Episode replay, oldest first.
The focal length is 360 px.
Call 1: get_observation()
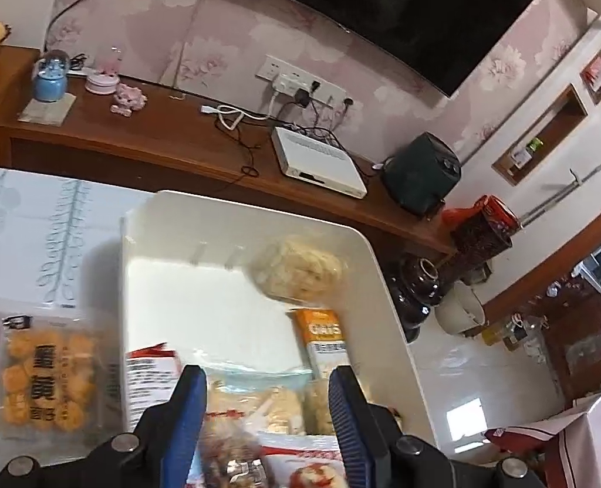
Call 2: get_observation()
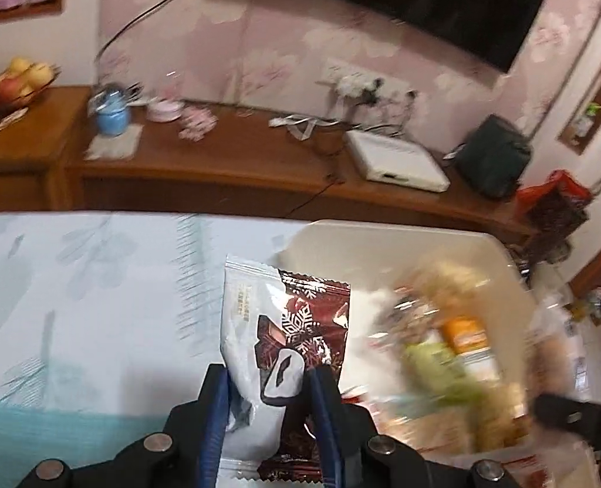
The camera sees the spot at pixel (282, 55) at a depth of 107 cm.
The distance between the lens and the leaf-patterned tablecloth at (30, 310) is 23 cm.
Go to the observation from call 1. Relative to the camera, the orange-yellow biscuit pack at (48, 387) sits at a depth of 18 cm.
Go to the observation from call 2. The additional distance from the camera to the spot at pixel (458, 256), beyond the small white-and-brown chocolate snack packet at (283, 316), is 22 cm.
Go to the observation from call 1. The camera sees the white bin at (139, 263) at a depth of 31 cm.
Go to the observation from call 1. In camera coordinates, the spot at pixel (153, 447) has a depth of 7 cm.
